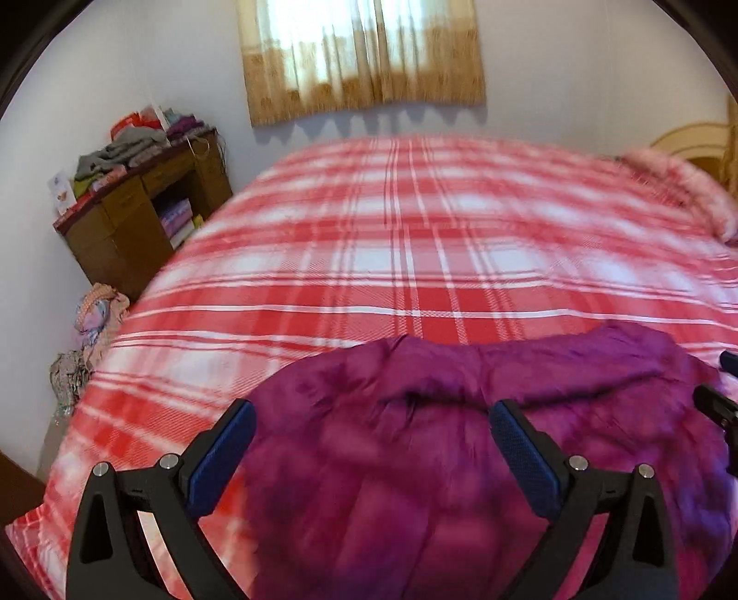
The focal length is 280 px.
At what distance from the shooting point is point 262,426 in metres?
0.162

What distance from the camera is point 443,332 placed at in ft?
0.779

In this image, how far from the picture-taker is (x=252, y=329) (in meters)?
0.258

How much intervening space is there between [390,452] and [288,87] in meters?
1.930

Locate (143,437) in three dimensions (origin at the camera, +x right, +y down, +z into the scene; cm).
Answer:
(-20.4, 10.6, 17.5)

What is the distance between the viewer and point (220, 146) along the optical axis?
1.552 metres

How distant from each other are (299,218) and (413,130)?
1.533 meters

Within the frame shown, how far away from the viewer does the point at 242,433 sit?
9.1cm

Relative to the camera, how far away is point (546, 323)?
0.749ft

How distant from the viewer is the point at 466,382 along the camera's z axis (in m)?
0.165

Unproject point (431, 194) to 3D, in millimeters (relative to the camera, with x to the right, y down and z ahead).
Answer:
(103, -213, 446)

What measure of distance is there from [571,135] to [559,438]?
2.148 metres

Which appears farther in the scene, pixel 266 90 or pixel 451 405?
pixel 266 90

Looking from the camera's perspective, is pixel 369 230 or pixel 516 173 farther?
pixel 516 173

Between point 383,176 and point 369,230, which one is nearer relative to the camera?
point 369,230

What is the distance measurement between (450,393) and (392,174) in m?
0.518

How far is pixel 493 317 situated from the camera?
0.242 metres
